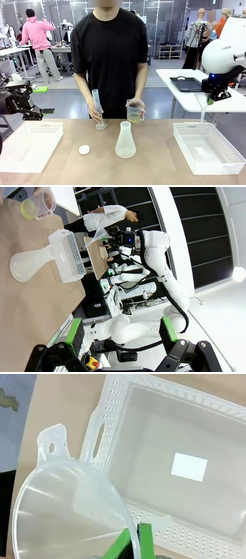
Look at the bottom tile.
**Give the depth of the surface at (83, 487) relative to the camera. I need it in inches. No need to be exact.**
Around 8 in.

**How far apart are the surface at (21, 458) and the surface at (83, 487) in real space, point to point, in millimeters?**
My estimate is 327 mm.

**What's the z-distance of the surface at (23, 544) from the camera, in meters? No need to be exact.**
The surface at (23, 544) sits about 0.21 m away.

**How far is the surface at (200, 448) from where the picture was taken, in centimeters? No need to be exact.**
Depth: 38 cm.

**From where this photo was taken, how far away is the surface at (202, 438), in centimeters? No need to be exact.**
Approximately 38 cm.

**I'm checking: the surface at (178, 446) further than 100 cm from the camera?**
No.

